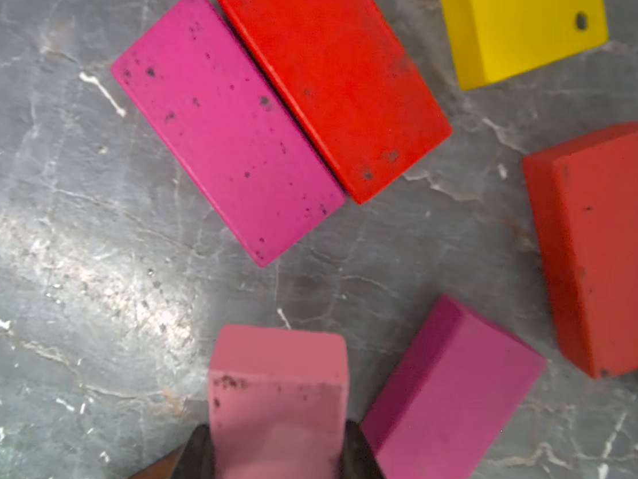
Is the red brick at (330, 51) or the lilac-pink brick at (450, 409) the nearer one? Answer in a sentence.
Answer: In the comparison between the red brick at (330, 51) and the lilac-pink brick at (450, 409), the closer to the camera is the red brick.
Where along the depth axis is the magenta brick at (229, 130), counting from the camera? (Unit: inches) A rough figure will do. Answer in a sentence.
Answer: Seen from the camera, the magenta brick at (229, 130) lies at a depth of 4 inches.
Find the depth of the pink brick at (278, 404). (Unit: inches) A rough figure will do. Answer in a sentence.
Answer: Along the camera's viewing axis, the pink brick at (278, 404) is 3 inches out.
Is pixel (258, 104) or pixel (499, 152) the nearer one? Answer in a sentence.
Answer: Between pixel (258, 104) and pixel (499, 152), the one closer to the camera is pixel (258, 104).
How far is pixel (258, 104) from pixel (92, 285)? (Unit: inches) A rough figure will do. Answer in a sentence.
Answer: The segment joining pixel (258, 104) and pixel (92, 285) has a length of 3 inches.
